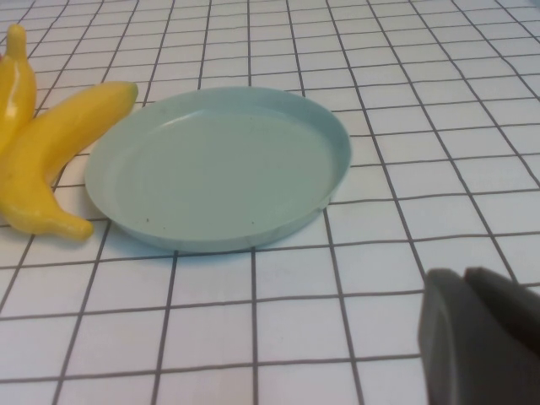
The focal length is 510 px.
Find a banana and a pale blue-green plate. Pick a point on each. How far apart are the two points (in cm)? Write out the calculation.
Banana: at (62, 131), depth ≈ 36.6 cm
Pale blue-green plate: at (216, 169), depth ≈ 37.2 cm
Difference in the image plane ≈ 11.2 cm
Depth difference = 37.2 - 36.6 = 0.6 cm
Distance = √(difference in the image plane² + depth difference²) = √(11.2² + 0.6²) = 11.2 cm
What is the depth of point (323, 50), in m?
0.525
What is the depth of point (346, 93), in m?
0.458
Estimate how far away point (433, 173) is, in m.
0.368
